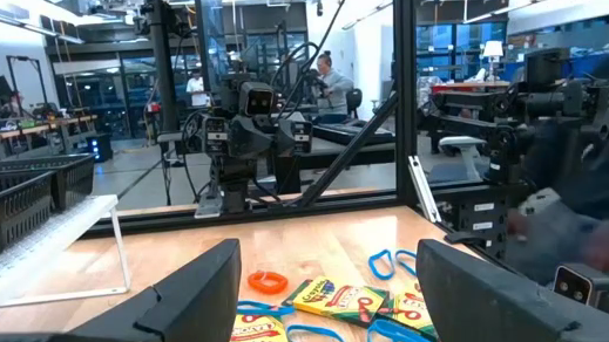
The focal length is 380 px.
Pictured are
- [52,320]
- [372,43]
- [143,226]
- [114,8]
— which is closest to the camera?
[52,320]

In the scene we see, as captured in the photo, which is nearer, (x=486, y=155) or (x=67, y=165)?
(x=67, y=165)

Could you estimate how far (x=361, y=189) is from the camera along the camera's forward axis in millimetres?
882

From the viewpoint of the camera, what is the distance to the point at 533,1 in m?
4.482

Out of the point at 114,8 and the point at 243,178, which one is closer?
the point at 243,178

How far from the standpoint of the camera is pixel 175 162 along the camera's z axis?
1221 millimetres

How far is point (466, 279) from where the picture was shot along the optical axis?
8.1 cm

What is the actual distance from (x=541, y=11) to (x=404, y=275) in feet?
16.896

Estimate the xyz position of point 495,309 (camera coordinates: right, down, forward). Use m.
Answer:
(0.036, 0.026, 0.072)

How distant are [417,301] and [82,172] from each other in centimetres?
43.1

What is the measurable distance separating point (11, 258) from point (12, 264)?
12 mm

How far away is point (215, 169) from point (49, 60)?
5087mm

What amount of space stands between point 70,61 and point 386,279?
539.7 cm

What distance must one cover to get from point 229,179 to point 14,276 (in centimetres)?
50.1

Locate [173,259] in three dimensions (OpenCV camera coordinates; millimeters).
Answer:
(-215, 145, 610)

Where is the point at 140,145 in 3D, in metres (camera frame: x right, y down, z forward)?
(-2.180, -0.332, 4.995)

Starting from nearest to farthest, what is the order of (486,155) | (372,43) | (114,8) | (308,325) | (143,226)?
1. (308,325)
2. (143,226)
3. (486,155)
4. (372,43)
5. (114,8)

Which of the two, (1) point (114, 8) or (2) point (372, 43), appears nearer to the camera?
(2) point (372, 43)

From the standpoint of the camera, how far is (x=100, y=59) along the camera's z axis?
15.744 feet

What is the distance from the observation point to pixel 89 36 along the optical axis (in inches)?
186.59

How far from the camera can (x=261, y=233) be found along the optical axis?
2.292 feet

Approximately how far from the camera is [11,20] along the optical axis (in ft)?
14.332

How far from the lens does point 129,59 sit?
485.4 centimetres
